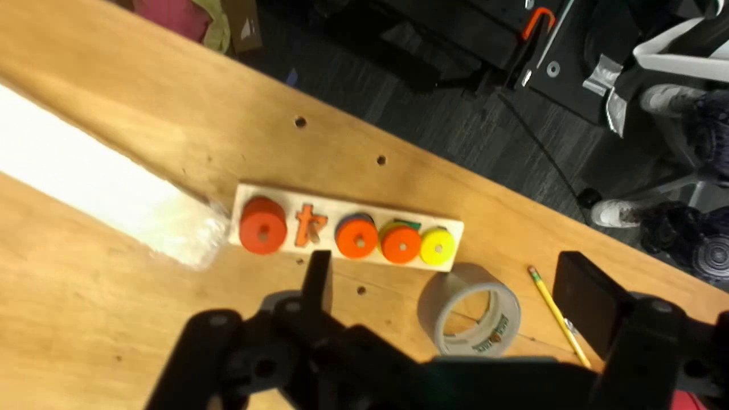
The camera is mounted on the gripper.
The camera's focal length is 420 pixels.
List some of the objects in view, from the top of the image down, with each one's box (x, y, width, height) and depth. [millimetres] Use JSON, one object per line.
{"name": "white paper strip", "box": [0, 86, 228, 183], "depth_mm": 292}
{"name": "wooden stacking puzzle board", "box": [229, 183, 235, 88], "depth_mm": 314}
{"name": "orange wooden ring", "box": [239, 197, 48, 58], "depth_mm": 319}
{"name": "orange wooden number", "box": [294, 204, 34, 43], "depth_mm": 365}
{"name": "orange wooden ring", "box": [336, 219, 42, 40], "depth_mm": 358}
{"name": "orange wooden ring", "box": [381, 226, 40, 38], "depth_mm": 372}
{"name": "yellow wooden ring", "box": [420, 228, 35, 37], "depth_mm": 394}
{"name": "gray duct tape roll", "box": [418, 264, 103, 93], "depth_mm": 433}

